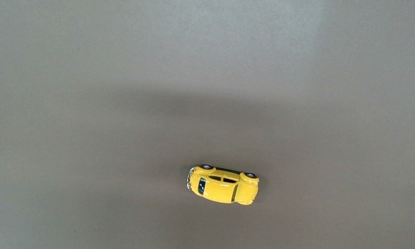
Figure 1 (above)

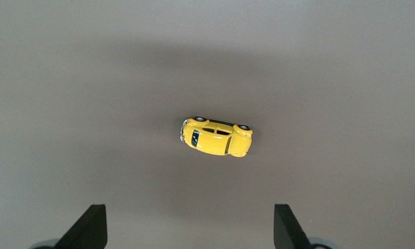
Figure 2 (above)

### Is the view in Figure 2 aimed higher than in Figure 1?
no

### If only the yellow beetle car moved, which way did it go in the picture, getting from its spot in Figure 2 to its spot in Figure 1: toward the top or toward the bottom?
toward the bottom

